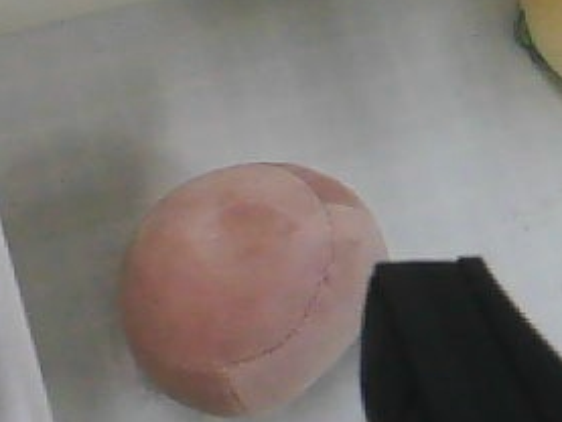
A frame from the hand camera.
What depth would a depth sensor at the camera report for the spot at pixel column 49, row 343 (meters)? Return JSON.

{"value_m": 0.351}

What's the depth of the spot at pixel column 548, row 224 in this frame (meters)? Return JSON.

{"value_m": 0.437}

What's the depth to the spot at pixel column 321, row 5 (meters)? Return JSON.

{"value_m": 0.407}

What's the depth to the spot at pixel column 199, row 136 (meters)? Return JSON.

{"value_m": 0.383}

